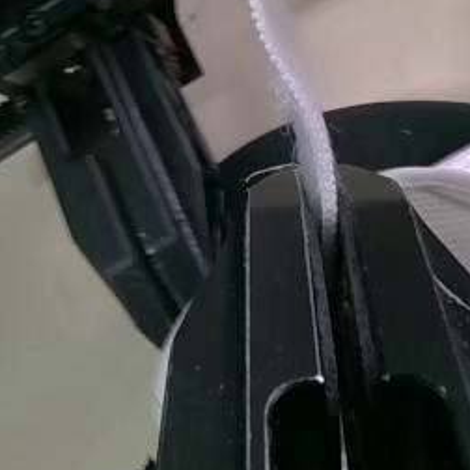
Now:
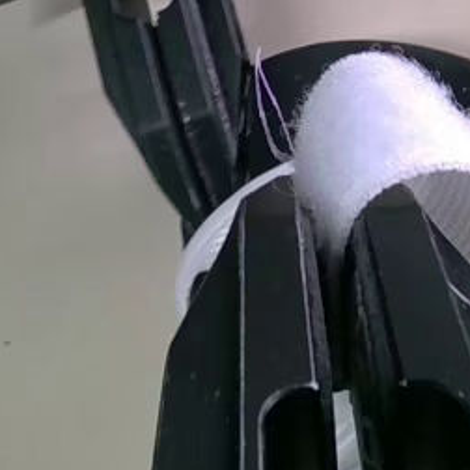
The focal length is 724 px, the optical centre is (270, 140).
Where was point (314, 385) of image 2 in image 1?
on the gripper
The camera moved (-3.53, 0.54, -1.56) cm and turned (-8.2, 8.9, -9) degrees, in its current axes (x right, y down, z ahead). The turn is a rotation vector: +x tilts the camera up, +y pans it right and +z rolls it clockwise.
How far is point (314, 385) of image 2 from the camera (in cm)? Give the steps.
Match in image 1: it moves with the camera, so can't triangulate
Estimated depth ~ 6.2 cm
